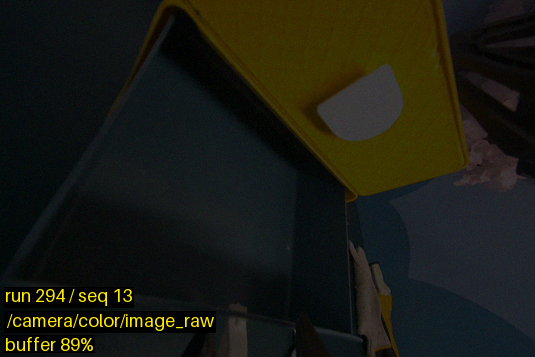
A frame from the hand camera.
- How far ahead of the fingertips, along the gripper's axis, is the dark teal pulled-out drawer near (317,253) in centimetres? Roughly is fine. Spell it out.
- Eight centimetres
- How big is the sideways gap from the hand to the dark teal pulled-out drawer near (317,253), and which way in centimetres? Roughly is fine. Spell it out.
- Five centimetres right
